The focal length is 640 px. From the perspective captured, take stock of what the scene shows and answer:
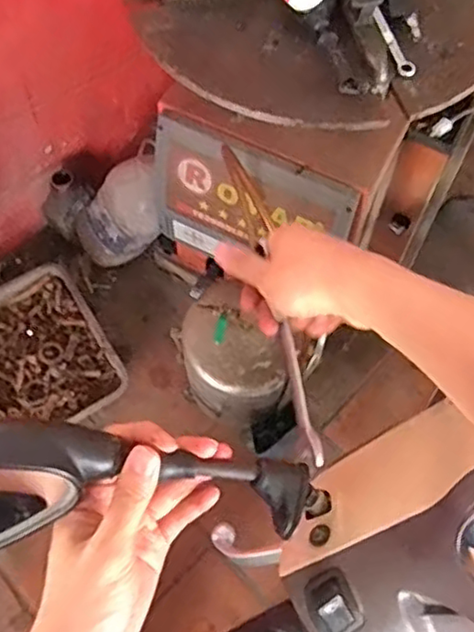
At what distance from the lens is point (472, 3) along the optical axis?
2.730 feet

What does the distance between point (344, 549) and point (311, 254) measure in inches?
6.80

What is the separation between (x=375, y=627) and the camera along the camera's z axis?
36.9 cm

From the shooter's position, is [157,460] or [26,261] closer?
[157,460]

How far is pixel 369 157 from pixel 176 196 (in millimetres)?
351

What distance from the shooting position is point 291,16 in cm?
80.0

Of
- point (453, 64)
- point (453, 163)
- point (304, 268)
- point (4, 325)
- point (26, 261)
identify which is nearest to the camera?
point (304, 268)

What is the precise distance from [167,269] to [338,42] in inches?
30.59

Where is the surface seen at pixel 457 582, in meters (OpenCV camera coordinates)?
(0.120, 0.145, 0.350)

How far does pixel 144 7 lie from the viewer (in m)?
0.834

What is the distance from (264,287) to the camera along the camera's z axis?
0.414 metres

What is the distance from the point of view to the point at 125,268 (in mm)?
1487

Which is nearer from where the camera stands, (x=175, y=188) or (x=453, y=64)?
(x=453, y=64)

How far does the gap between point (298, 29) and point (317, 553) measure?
2.130ft

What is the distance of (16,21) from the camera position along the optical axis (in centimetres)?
108.7

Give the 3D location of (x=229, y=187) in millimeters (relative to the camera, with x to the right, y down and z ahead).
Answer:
(-12, -207, 1015)

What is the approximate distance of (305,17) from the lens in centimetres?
78.5

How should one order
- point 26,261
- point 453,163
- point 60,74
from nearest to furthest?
point 453,163
point 60,74
point 26,261

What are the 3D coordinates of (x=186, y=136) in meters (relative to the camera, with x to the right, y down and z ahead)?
(-0.080, -0.285, 1.006)

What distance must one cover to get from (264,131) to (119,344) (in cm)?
70.3

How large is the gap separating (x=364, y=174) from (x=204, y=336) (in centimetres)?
36.9

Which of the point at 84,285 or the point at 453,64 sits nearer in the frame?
the point at 453,64

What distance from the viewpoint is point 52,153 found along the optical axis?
4.553 feet
